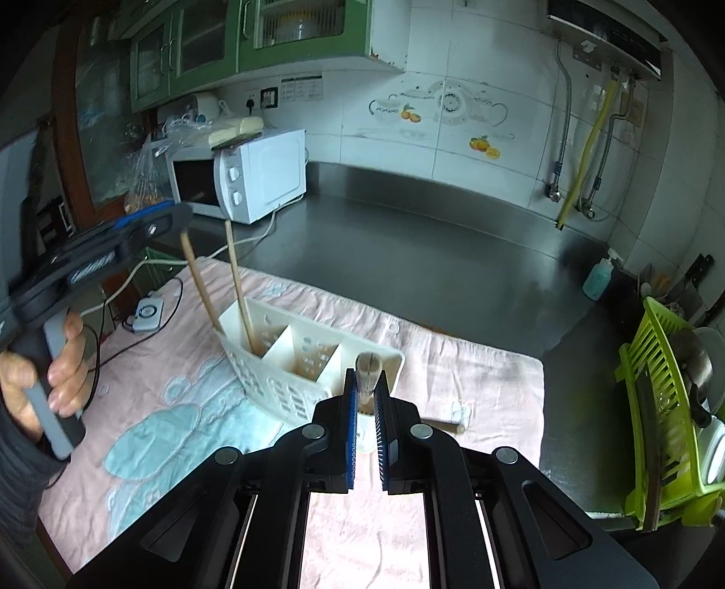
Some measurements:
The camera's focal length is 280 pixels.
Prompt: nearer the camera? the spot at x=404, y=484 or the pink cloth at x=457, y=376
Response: spot at x=404, y=484

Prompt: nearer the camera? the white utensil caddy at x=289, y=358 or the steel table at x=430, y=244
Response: white utensil caddy

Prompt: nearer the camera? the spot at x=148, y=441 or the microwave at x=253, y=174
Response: spot at x=148, y=441

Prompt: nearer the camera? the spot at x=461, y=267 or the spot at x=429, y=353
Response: spot at x=429, y=353

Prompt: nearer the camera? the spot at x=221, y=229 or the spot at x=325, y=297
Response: spot at x=325, y=297

